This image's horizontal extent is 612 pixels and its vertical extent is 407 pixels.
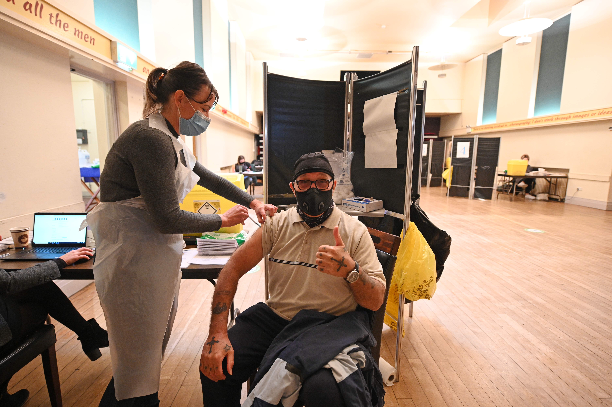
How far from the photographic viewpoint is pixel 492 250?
165 inches

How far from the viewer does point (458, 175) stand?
30.0 feet

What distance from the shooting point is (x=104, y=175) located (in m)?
1.11

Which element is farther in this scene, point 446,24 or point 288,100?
point 446,24

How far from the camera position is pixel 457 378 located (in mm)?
1806

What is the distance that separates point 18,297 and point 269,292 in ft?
4.00

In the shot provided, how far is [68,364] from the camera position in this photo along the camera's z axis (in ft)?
6.16

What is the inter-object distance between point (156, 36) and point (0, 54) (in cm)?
267

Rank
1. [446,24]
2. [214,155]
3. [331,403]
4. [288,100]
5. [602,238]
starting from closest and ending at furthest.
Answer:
[331,403] → [288,100] → [602,238] → [214,155] → [446,24]

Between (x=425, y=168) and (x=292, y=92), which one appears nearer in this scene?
(x=292, y=92)

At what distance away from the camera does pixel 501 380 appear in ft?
5.87

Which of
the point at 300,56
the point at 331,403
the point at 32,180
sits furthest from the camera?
the point at 300,56

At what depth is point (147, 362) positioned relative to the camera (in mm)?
1194

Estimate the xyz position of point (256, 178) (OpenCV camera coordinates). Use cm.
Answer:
(-146, -74, 889)

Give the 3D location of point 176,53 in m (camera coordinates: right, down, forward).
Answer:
(-2.25, -2.61, 5.26)

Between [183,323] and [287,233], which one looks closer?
[287,233]

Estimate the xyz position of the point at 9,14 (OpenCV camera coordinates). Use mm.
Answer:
(-2026, -1290, 2070)

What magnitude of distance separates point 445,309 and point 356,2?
25.9 feet

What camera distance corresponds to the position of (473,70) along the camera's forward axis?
12906 mm

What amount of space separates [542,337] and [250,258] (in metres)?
2.26

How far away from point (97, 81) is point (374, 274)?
420cm

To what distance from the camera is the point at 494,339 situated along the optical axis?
2.19 meters

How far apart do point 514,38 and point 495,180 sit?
5.08 metres
